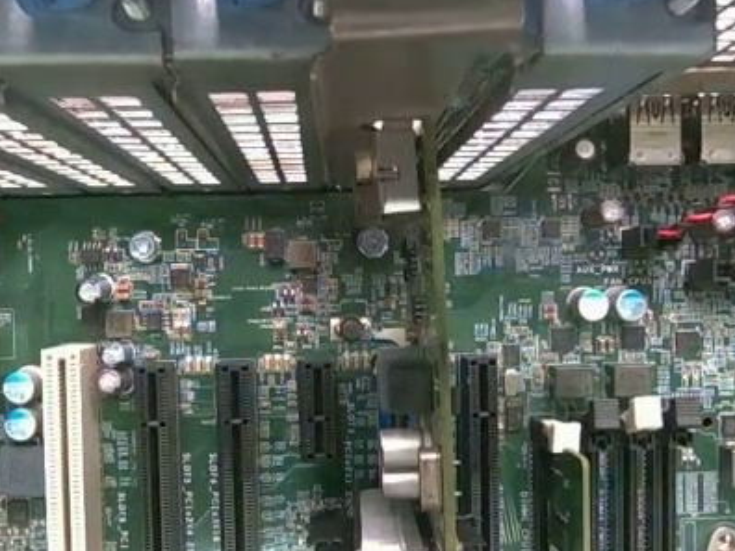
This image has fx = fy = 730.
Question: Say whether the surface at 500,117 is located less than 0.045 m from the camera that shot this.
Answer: no

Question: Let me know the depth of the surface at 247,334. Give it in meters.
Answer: roughly 0.188 m

